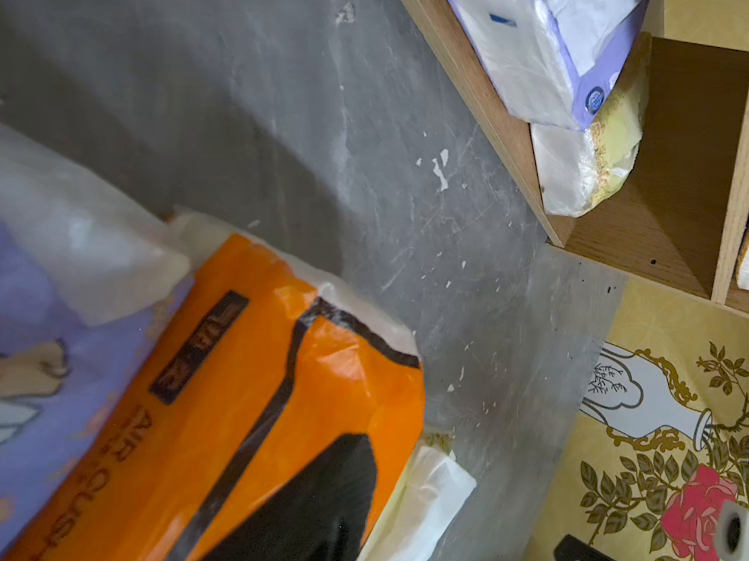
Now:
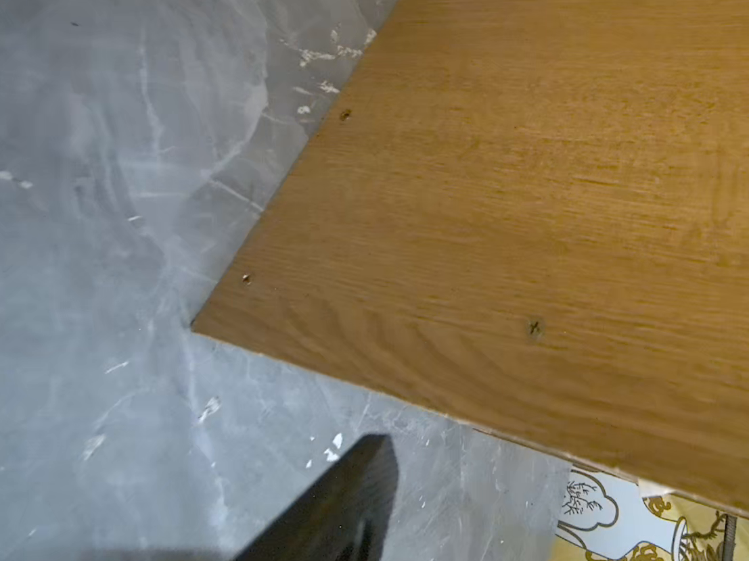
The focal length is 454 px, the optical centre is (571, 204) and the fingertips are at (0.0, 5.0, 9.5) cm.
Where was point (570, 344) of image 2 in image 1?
out of view
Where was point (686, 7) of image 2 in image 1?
out of view
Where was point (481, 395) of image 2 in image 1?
out of view
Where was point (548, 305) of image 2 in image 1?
out of view
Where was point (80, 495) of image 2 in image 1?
[222, 14]
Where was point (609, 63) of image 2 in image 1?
out of view
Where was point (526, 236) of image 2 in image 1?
out of view
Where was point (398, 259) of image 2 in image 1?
out of view
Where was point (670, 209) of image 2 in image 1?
out of view
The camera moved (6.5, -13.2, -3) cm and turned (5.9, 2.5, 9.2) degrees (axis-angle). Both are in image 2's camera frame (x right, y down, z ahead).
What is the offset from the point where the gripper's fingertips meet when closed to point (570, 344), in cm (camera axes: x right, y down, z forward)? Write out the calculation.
In image 1: out of view, so can't triangulate
Depth ~ 16.7 cm
Right of the camera ~ 0.0 cm
Down from the camera ~ 4.8 cm
Offset = (right, down, depth) - fingertips = (0.0, 4.8, 16.7) - (0.0, 5.0, 9.5) = (0.0, -0.2, 7.2) cm
If I closed now, would that point be between the fingertips? no
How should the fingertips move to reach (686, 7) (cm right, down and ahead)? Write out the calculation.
In image 1: out of view, so can't triangulate
Depth ~ 23.5 cm
Right of the camera ~ 5.9 cm
Down from the camera ~ -9.6 cm
Offset = (right, down, depth) - fingertips = (5.9, -9.6, 23.5) - (0.0, 5.0, 9.5) = (5.9, -14.6, 14.0) cm
If I closed now, would that point be between the fingertips? no
